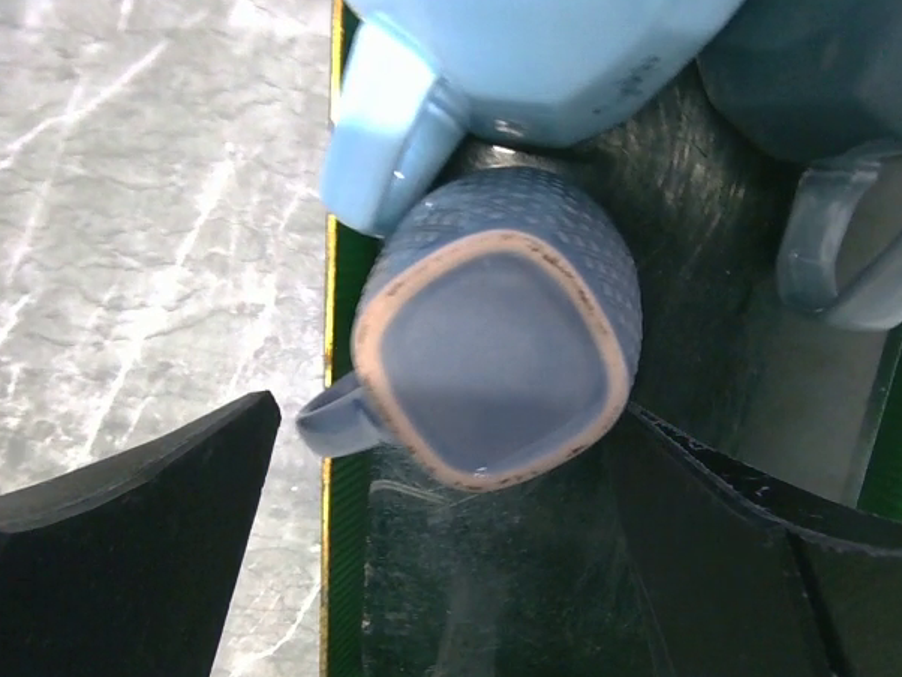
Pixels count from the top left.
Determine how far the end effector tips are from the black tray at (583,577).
4 inches
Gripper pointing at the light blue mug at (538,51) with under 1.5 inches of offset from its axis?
no
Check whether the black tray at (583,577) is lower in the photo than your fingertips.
yes
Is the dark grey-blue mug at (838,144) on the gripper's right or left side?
right
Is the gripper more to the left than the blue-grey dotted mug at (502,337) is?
yes
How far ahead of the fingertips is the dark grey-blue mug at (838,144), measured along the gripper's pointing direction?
1 inch
